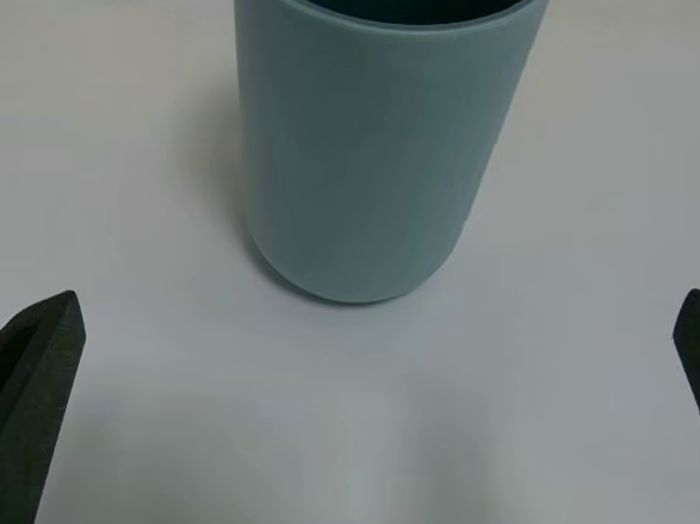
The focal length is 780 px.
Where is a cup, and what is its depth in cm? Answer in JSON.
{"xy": [391, 2], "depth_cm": 21.5}
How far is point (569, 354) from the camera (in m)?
0.234
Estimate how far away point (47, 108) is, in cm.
27.5
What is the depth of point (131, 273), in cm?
24.0
